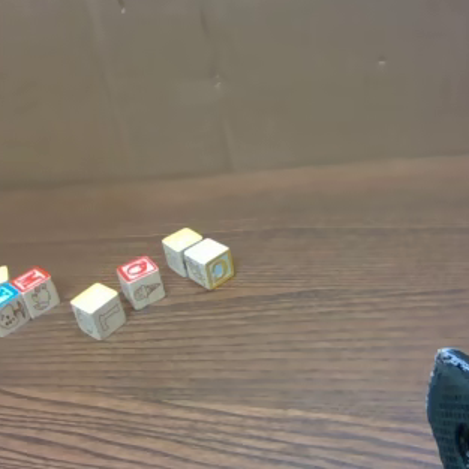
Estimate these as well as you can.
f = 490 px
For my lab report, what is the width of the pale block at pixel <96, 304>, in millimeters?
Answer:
38 millimeters
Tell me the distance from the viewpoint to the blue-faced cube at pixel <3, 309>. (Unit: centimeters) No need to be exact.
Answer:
42 centimeters
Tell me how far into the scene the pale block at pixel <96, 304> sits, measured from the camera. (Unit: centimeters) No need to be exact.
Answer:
39 centimeters
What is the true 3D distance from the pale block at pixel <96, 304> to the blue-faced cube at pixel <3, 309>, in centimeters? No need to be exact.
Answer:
9 centimeters
